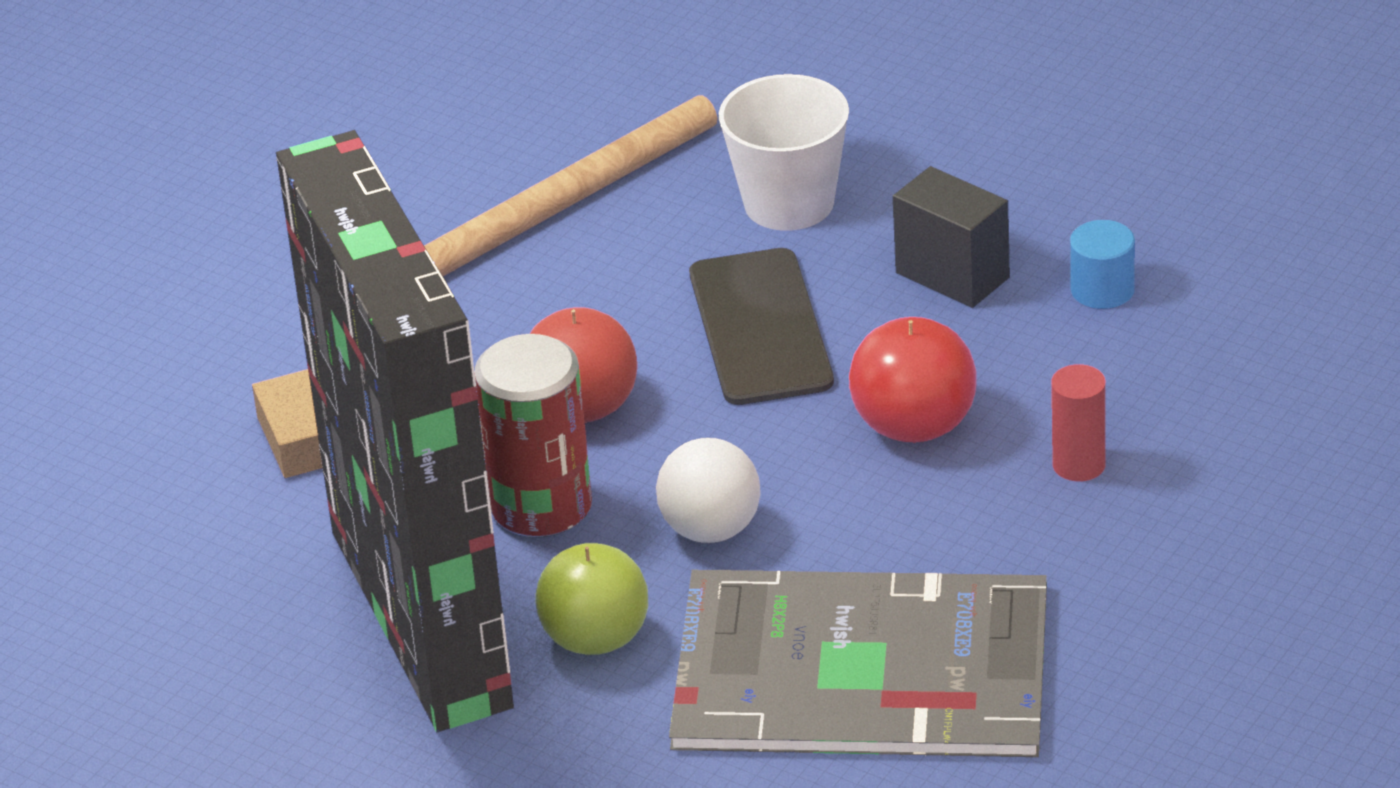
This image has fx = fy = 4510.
- The ball at [708, 490] to pixel [470, 285], how far? In meters, please. No need to be exact. Answer in JSON.
- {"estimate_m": 0.3}
- What's the z-distance of the book at [861, 663] from the camera? In meters, please. No need to be exact. Answer in JSON.
- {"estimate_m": 2.8}
- Is the cylinder at [1102, 264] more distant from the camera than 3.8 meters? Answer in JSON.
- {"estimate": false}
- How far does the box at [951, 236] lie from the point of view of this shot? In meters, please. No need to be exact. Answer in JSON.
- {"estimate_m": 3.0}
- I need to know: is the ball at [708, 490] over 4.3 meters from the camera? Answer in JSON.
- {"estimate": false}
- Find the distance between pixel [498, 234] and the camera. In meters, please. No need to be exact. Answer in JSON.
- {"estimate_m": 3.1}
- Judge whether pixel [1094, 222] lies more than 7 meters away from the camera. Answer in JSON.
- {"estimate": false}
